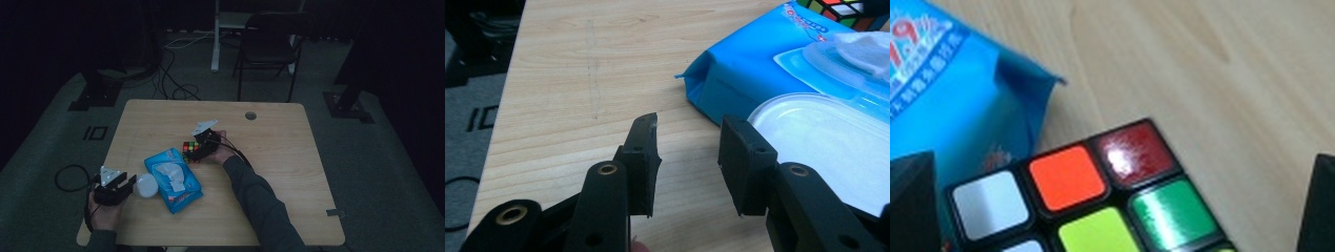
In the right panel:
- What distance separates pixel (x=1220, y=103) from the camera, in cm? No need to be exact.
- Approximately 20 centimetres.
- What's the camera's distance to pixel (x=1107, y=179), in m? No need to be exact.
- Estimated at 0.11 metres.
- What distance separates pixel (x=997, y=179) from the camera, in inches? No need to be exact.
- 4 inches from the camera.
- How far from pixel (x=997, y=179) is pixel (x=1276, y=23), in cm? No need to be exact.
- It comes to 17 centimetres.
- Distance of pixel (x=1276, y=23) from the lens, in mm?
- About 238 millimetres.
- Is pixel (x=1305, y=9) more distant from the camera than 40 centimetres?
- nope
